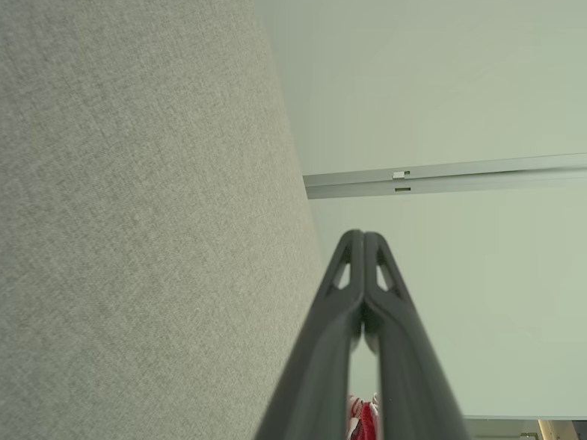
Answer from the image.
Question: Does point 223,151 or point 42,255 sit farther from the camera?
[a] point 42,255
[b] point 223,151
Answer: b

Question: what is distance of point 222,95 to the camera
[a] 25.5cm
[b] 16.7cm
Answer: a

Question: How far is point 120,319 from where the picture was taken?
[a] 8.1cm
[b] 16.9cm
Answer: b

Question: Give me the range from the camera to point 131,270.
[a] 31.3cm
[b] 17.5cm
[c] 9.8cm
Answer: b

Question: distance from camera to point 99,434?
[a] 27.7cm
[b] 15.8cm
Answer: b

